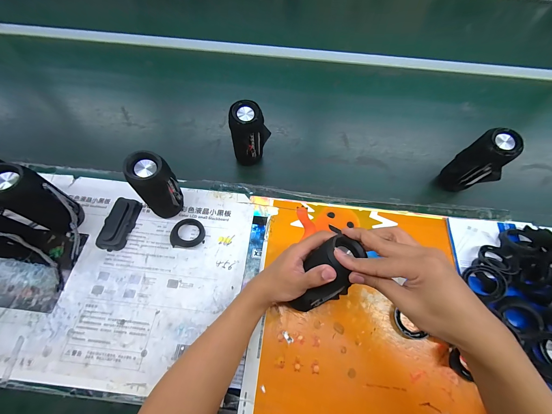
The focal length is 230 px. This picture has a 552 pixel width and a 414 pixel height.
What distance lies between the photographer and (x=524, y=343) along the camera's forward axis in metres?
0.391

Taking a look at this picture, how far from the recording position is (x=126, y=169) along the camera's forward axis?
1.202 feet

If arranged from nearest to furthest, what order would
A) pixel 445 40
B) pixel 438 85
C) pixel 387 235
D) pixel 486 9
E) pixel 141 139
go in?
pixel 387 235
pixel 141 139
pixel 438 85
pixel 486 9
pixel 445 40

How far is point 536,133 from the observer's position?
632 millimetres

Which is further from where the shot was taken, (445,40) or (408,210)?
(445,40)

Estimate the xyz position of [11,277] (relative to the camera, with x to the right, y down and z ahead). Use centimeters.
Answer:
(-48.8, 13.0, 43.3)

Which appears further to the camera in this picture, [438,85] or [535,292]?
[438,85]

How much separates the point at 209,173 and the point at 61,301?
36.5 centimetres

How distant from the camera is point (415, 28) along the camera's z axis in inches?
55.80

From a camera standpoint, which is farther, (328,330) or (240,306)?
(328,330)

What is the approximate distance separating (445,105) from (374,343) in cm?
65.0

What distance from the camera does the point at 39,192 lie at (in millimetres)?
391

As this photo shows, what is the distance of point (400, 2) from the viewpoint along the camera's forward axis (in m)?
1.344

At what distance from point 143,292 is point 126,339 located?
0.249 ft

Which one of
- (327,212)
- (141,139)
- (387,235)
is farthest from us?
(141,139)

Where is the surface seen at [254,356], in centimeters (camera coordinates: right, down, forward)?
(-3.6, 24.6, 38.7)

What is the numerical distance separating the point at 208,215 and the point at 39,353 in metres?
0.346

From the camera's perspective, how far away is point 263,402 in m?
0.360

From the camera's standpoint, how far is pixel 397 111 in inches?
27.12

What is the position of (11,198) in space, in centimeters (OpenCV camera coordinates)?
(-41.1, -1.4, 36.5)

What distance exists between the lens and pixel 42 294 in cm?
42.4

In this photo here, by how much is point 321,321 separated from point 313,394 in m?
0.104

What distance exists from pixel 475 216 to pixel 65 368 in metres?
0.817
